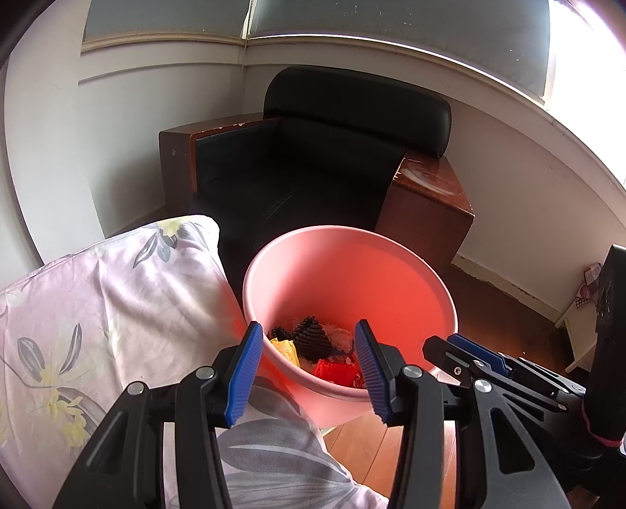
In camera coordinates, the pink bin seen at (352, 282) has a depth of 35 cm.
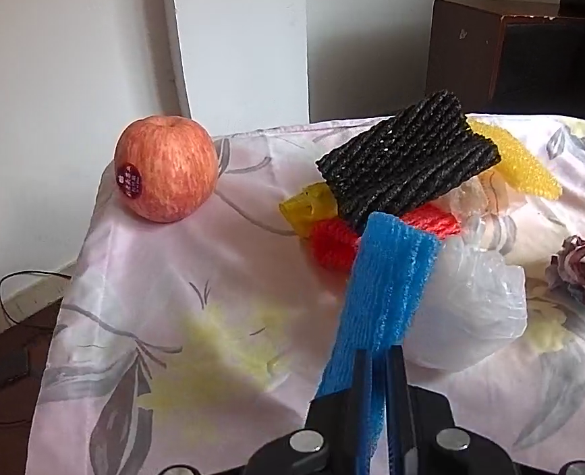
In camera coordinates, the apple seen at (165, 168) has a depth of 28 cm.
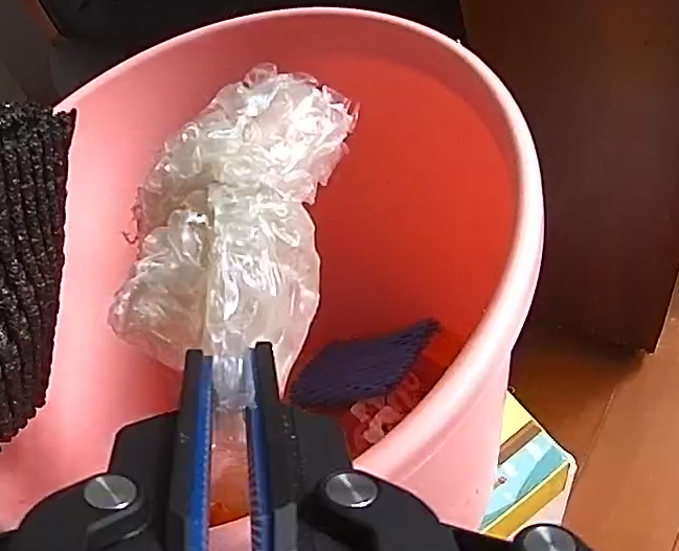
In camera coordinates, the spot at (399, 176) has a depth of 28 cm.
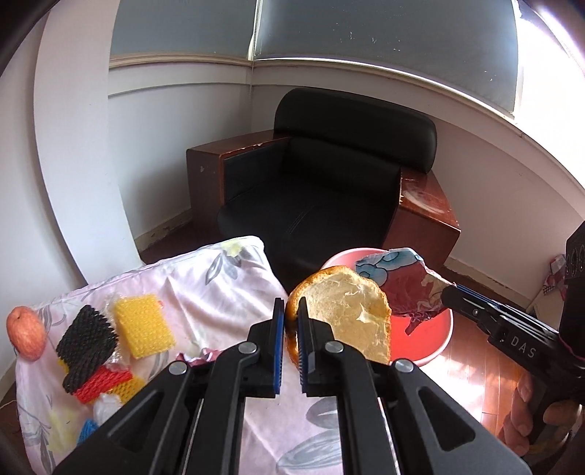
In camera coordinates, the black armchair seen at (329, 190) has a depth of 98 cm.
